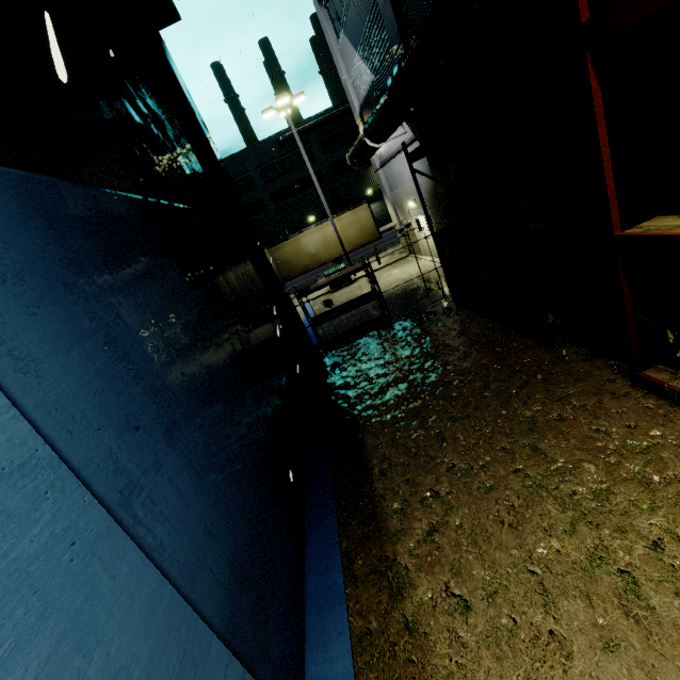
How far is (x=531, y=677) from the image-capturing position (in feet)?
8.94

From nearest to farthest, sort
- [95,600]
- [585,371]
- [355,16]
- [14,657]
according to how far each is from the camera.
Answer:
[14,657]
[95,600]
[585,371]
[355,16]

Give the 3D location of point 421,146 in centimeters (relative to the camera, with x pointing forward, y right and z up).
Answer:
(815, 196, 463)

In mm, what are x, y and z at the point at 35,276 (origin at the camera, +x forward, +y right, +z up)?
(2316, -2063, 431)

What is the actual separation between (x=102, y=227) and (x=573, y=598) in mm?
5599

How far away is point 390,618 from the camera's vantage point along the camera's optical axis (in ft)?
11.5

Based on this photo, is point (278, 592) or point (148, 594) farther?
point (278, 592)

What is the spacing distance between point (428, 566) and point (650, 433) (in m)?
3.12

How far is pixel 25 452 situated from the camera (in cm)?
127

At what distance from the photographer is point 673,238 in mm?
3472

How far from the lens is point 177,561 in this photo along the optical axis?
95.4 inches

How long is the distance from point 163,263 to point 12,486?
363 centimetres

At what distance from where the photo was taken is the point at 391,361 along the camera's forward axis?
28.8 feet

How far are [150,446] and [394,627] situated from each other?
2995 mm

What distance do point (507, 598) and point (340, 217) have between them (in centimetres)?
2354

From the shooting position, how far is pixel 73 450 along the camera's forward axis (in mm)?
2025

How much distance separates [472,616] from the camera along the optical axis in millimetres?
3244

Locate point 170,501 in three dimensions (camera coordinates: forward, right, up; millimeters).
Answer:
(2609, -1298, -1234)

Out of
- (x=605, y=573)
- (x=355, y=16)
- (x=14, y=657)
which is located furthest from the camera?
(x=355, y=16)

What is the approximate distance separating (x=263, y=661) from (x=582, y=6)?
6.72 metres

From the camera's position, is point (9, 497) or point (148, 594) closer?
point (9, 497)

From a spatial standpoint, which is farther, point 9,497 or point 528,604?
point 528,604

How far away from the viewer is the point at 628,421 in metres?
4.40
